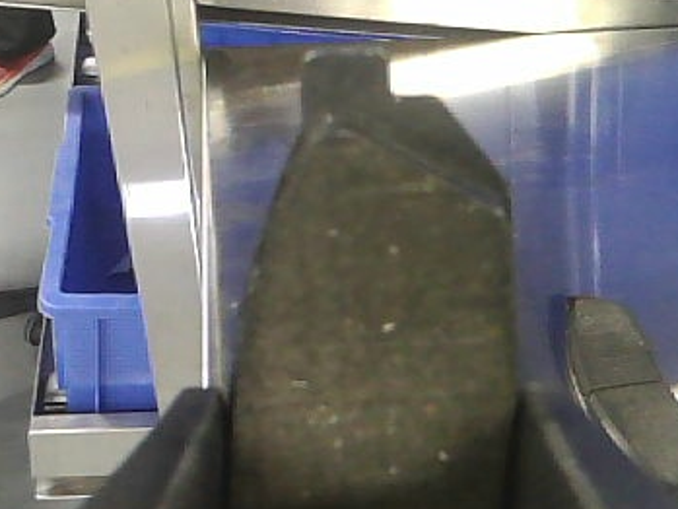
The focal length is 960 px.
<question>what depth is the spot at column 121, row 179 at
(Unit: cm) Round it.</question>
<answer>~66 centimeters.</answer>
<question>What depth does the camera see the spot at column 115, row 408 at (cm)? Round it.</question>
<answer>~92 centimeters.</answer>
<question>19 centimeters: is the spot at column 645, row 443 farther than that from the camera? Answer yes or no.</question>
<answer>Yes.</answer>
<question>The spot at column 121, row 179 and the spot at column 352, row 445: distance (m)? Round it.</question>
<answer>~0.58 meters.</answer>
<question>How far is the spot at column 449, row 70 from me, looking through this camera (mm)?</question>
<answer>~595 millimeters.</answer>
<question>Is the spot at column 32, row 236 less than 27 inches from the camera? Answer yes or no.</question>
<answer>No.</answer>
